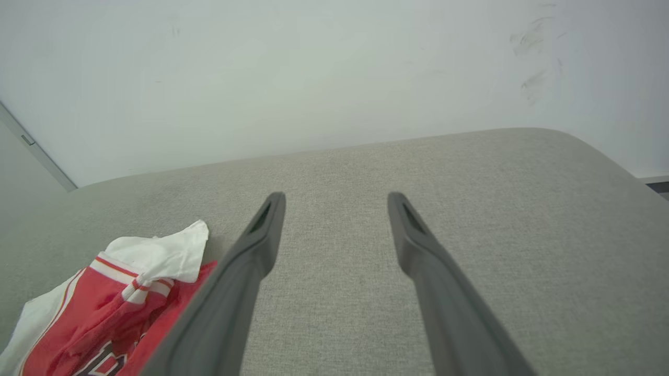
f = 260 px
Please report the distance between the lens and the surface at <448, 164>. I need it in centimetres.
approx. 36.3 cm
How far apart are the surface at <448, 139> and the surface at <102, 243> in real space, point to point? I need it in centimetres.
approx. 56.2 cm
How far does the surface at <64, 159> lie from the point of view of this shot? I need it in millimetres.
approx. 801 mm
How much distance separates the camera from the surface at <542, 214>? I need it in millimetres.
approx. 264 mm
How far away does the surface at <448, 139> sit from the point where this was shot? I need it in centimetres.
approx. 43.4 cm
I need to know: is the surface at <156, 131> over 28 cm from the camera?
yes
